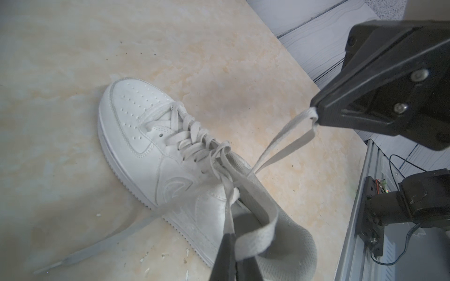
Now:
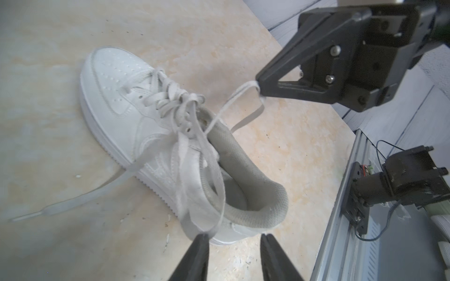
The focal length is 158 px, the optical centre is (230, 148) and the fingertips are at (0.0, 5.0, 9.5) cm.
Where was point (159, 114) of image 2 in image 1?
[181, 155]
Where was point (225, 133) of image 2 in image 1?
[248, 175]
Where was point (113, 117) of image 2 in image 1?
[133, 155]
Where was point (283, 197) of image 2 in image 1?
[311, 247]
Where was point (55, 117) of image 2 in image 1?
[74, 152]
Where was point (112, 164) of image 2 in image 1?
[130, 199]
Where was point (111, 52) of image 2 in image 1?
[130, 84]
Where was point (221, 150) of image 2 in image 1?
[242, 188]
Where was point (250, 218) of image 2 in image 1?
[278, 272]
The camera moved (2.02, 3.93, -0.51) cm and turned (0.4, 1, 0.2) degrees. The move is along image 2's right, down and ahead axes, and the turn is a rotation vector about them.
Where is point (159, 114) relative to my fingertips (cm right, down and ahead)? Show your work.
Same point in image 1: (181, 155)
Lens distortion: small
With the camera's turn undone = (181, 155) rotated by (-0.4, -1, -0.2) degrees = (178, 156)
Parallax in y = 156 - 114 = 42 px
Pixels from centre = 156 - 148 = 8 px
Depth = (focal length * move down - pixels from centre * move ahead) / parallax = (158 * 3.93 - 8 * (-0.51)) / 42 = (620.94 - (-4.08)) / 42 = 625.02 / 42 = 14.9 cm
Right of the camera = (x - centre x) * depth / focal length = (159 - 230) * 14.9 / 158 = -6.7 cm
Down from the camera = (y - centre y) * depth / focal length = (114 - 148) * 14.9 / 158 = -3.2 cm
Offset = (right, down, depth) - fingertips = (-6.7, -3.2, 14.9) - (0.0, 5.0, 9.5) = (-6.7, -8.2, 5.4) cm
Between the fingers? no
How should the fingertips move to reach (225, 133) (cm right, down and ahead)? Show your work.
Same point in image 1: (248, 175)
Lens distortion: small
With the camera's turn undone = (248, 175) rotated by (-0.4, -1, -0.2) degrees = (245, 176)
Parallax in y = 176 - 133 = 43 px
Pixels from centre = 176 - 148 = 28 px
Depth = (focal length * move down - pixels from centre * move ahead) / parallax = (158 * 3.93 - 28 * (-0.51)) / 43 = (620.94 - (-14.28)) / 43 = 635.22 / 43 = 14.8 cm
Right of the camera = (x - centre x) * depth / focal length = (225 - 230) * 14.8 / 158 = -0.5 cm
Down from the camera = (y - centre y) * depth / focal length = (133 - 148) * 14.8 / 158 = -1.4 cm
Offset = (right, down, depth) - fingertips = (-0.5, -1.4, 14.8) - (0.0, 5.0, 9.5) = (-0.5, -6.4, 5.3) cm
Between the fingers? no
